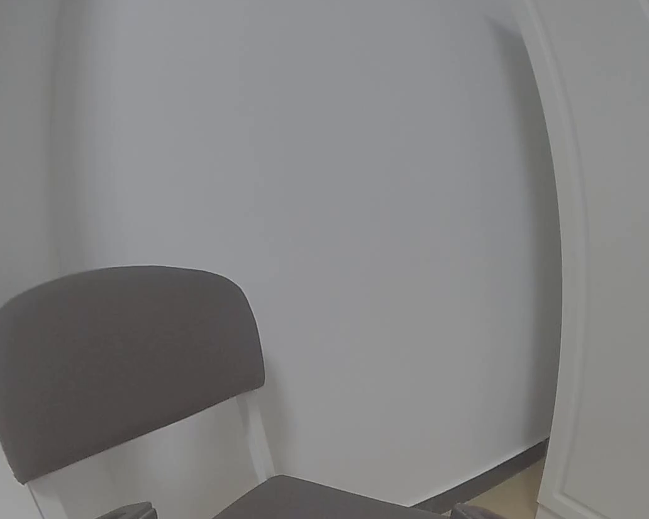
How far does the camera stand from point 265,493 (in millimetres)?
405

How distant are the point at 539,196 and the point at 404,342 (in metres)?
0.71

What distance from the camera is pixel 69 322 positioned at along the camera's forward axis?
0.28 m

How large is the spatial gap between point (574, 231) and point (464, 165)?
33.1cm

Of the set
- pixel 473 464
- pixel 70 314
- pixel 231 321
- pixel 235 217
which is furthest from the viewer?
pixel 473 464

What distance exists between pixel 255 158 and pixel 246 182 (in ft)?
0.18

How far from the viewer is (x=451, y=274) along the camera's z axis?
824 mm

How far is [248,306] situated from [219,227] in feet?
0.64

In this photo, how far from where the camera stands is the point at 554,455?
65.6cm

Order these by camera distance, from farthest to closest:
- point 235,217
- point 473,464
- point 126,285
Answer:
point 473,464 > point 235,217 > point 126,285

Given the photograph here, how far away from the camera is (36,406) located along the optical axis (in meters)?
0.22

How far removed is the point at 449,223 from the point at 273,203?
0.45m

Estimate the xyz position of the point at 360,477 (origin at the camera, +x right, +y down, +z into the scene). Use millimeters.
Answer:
(100, 532, 684)

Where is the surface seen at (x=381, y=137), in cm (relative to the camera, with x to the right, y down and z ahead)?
(13.4, -29.2, 77.7)

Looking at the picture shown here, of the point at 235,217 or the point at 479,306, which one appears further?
the point at 479,306

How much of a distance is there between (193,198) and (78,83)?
0.36m

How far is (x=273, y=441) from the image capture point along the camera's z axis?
2.018 ft

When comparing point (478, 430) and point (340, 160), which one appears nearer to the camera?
point (340, 160)

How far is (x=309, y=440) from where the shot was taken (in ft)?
2.12

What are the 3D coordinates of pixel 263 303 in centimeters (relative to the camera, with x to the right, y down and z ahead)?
(-12.1, 8.6, 64.1)

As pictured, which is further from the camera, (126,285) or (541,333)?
(541,333)

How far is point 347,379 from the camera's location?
69.3 cm

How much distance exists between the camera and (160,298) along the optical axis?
1.256 feet
